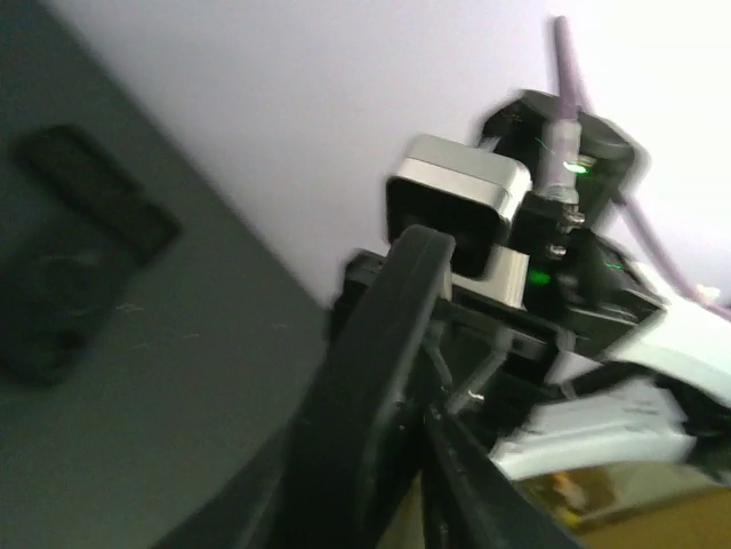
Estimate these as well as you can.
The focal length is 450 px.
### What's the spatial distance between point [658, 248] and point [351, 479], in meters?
about 0.699 m

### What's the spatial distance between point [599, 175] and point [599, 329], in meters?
about 0.086 m

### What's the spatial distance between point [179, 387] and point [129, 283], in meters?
about 0.107 m

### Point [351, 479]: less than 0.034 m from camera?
nope

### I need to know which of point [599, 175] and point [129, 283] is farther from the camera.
point [129, 283]

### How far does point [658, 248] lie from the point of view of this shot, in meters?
about 0.628 m

